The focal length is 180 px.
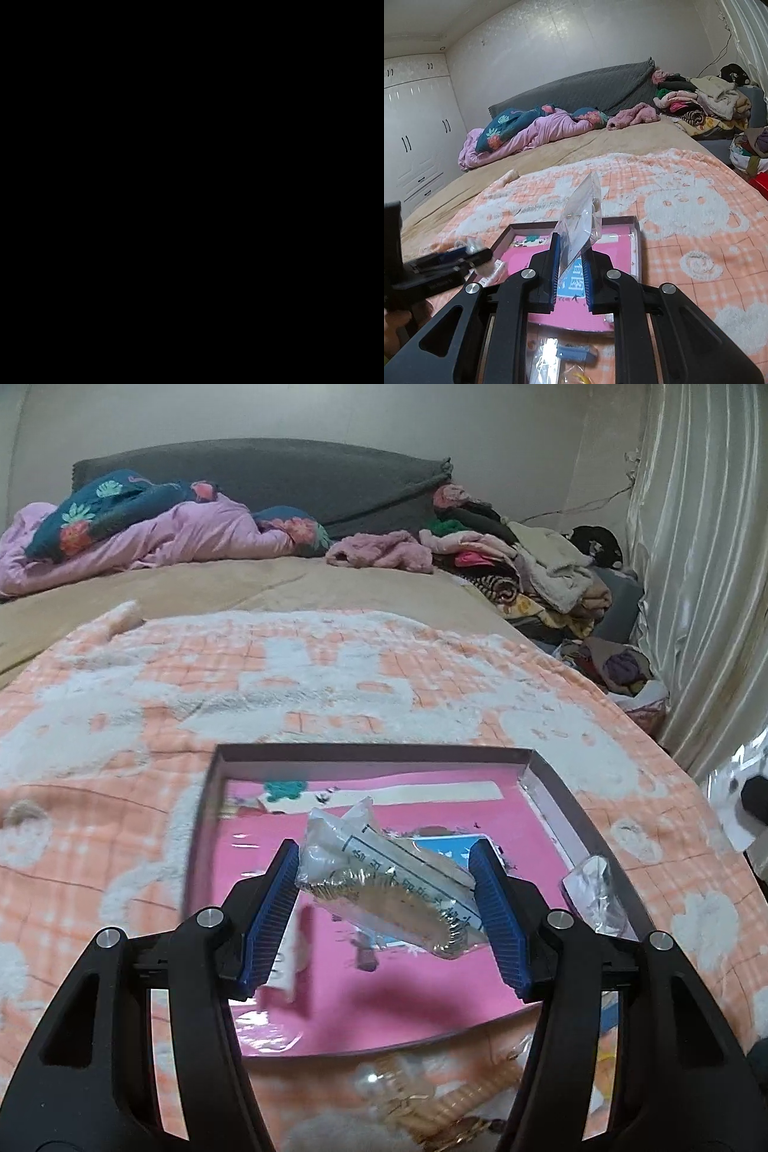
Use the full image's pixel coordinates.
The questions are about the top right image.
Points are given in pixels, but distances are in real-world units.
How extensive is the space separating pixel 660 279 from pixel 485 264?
253mm

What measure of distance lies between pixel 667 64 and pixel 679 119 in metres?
0.92

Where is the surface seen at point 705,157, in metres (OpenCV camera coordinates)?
(0.448, -0.120, 0.502)

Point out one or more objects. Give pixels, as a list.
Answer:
- thin clear packet (582,219)

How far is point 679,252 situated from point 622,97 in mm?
1866

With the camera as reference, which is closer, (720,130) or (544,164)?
(544,164)

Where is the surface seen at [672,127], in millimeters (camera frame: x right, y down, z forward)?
(627, -415, 1000)

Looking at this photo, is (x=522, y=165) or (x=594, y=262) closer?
(x=594, y=262)

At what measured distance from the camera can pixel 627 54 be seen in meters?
1.59

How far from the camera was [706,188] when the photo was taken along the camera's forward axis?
385mm

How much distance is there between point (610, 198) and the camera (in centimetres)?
49.3

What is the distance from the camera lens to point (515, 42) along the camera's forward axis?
172.4cm

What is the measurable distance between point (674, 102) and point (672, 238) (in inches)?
55.37

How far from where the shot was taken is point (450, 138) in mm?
2209

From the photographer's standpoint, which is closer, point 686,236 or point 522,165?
point 686,236

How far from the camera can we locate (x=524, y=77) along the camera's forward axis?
1.97 meters

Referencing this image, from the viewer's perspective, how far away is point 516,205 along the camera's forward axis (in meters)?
0.59

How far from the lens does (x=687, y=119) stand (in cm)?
118.9
